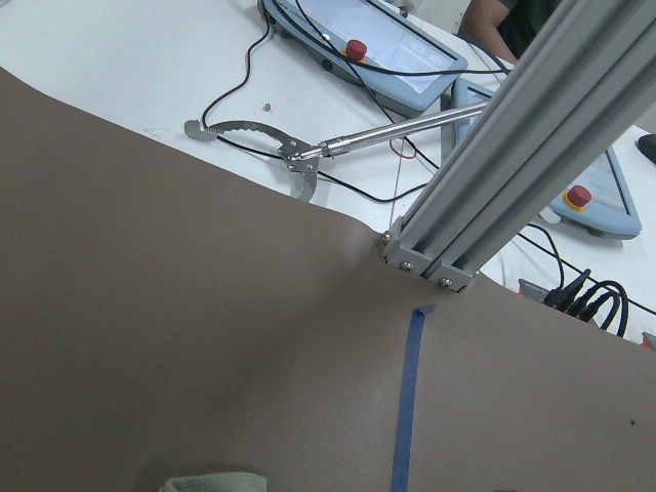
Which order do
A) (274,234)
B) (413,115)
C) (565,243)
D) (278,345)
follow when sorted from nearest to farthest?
(278,345) < (274,234) < (565,243) < (413,115)

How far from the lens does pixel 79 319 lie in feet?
0.844

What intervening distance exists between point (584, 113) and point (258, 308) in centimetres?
21.5

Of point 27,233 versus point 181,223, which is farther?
point 181,223

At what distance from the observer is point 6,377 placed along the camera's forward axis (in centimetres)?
22.9

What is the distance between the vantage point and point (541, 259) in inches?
23.47

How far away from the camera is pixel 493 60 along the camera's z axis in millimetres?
903

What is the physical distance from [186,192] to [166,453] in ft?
0.570

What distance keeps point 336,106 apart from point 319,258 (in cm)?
37.2

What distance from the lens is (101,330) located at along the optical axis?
258 mm

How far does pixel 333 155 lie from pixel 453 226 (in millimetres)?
264

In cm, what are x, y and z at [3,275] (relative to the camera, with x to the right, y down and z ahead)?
(-17.5, 1.4, 25.6)

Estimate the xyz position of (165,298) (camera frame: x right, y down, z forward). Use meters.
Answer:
(-0.096, 0.030, 0.282)

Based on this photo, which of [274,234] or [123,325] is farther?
[274,234]

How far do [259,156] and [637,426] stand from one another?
0.433 m

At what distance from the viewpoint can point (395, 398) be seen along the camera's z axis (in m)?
0.298

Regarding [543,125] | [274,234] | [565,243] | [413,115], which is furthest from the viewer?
[413,115]

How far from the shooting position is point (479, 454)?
0.970 ft

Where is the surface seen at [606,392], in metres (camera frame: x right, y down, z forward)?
(0.214, 0.110, 0.366)

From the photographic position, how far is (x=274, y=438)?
0.257 metres

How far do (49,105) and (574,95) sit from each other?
33.7 cm

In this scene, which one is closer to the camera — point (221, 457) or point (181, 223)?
point (221, 457)

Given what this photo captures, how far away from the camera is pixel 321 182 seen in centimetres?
55.2
